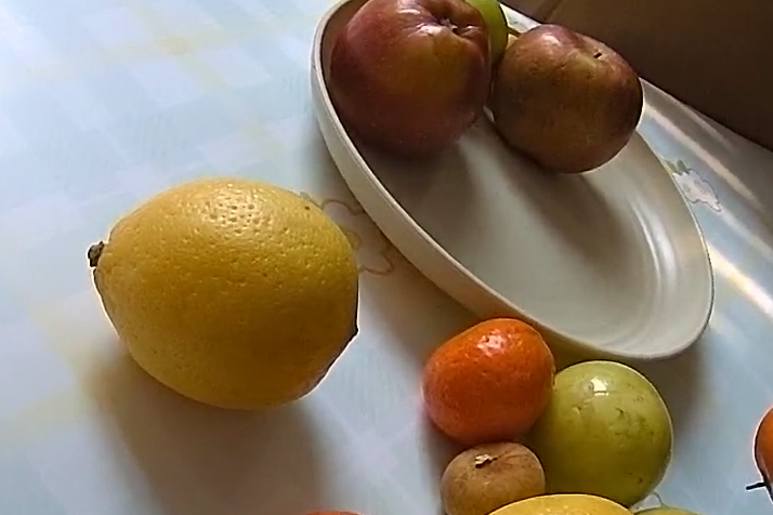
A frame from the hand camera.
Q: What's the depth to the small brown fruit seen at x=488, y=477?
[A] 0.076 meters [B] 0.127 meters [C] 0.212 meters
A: [C] 0.212 meters
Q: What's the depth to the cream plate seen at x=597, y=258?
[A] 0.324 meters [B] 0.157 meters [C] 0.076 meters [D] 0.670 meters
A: [A] 0.324 meters
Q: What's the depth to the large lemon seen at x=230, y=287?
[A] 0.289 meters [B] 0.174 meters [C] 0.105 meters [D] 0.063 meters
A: [B] 0.174 meters
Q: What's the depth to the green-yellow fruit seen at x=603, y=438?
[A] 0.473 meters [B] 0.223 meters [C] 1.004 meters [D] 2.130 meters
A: [B] 0.223 meters
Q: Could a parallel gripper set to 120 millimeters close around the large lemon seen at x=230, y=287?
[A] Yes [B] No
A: [A] Yes
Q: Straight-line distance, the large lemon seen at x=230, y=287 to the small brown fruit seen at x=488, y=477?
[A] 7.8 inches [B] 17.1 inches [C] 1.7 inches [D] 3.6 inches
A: [D] 3.6 inches
